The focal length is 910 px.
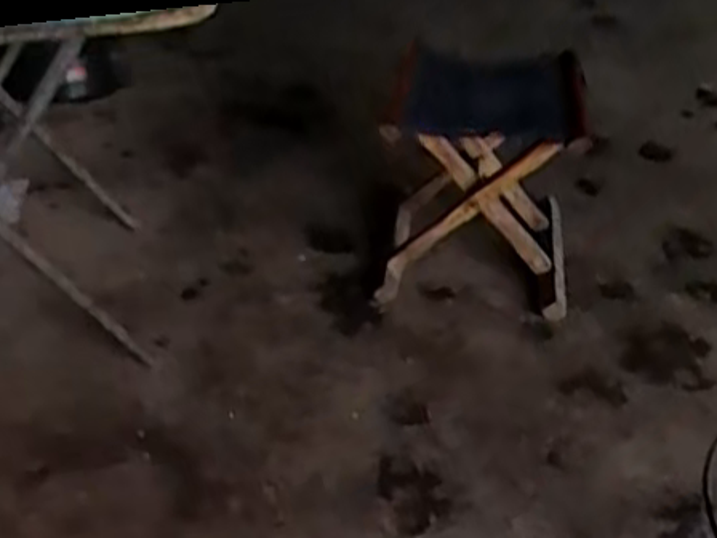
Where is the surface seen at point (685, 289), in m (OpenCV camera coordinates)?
(0.482, 0.029, 1.341)

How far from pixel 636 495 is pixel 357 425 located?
316mm

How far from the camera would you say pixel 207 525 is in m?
0.96

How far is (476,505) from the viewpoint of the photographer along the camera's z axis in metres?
0.96

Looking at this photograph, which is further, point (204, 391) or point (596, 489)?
point (204, 391)

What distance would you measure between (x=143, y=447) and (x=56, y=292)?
8.03 inches

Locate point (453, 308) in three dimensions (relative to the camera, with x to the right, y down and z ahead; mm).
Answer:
(132, 54, 1264)

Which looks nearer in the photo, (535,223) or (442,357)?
(442,357)

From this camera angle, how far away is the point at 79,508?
989 mm

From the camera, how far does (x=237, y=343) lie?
3.827ft

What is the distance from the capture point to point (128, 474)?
1.01m

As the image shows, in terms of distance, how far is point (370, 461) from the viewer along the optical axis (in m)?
1.01

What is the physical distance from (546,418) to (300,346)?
31.8 cm

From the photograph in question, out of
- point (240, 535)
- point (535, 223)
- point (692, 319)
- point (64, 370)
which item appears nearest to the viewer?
point (240, 535)

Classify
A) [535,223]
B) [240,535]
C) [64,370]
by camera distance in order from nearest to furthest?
[240,535] < [64,370] < [535,223]

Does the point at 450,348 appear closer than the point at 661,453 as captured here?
No

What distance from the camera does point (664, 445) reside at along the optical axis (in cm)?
103.2

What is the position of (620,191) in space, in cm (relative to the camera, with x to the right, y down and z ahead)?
(45.9, -13.6, 159.8)

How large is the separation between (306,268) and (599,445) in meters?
0.52

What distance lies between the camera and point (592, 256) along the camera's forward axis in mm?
1436

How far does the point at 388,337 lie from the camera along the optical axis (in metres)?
1.21

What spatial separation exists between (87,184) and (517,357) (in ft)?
2.32

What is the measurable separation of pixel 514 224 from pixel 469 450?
13.81 inches
